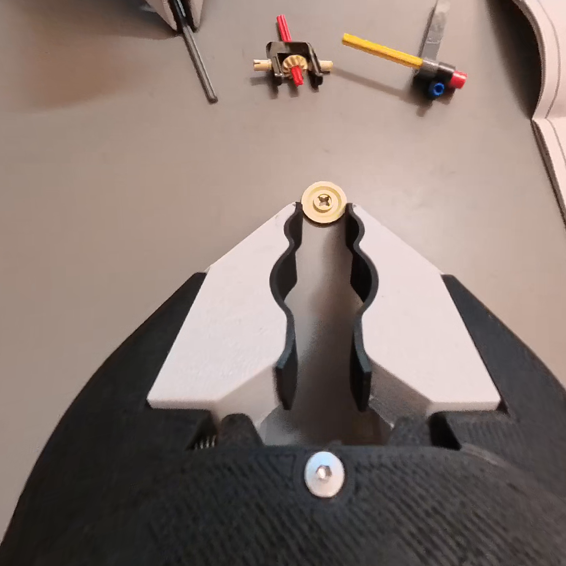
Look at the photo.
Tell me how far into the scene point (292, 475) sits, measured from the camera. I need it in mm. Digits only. 54
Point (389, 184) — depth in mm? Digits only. 153
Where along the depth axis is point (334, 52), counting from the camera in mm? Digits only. 164
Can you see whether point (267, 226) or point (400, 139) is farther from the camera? point (400, 139)
